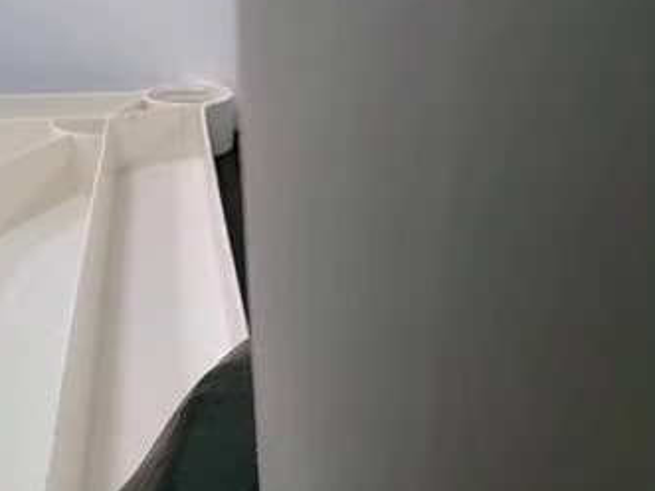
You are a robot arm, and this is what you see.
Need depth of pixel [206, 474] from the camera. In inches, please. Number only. 2.5
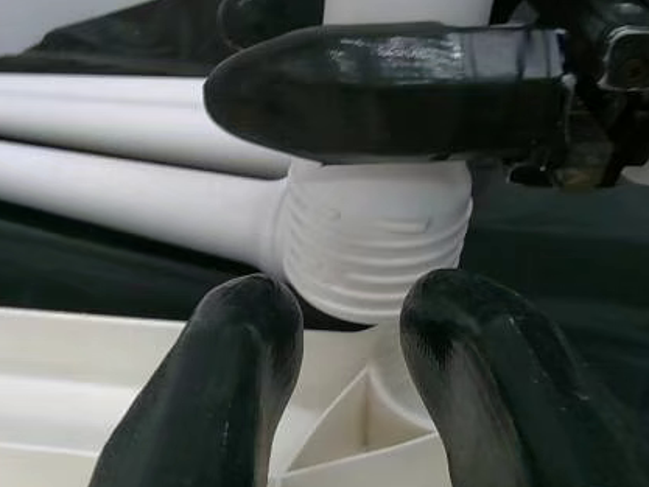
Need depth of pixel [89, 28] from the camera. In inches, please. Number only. 21.4
